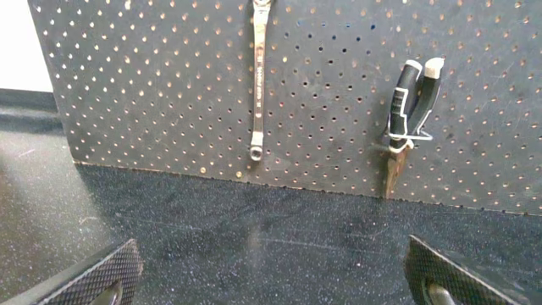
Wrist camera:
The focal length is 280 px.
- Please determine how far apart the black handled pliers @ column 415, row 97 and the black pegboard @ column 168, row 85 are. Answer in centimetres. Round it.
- About 29 cm.
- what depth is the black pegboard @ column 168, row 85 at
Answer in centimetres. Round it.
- About 35 cm.
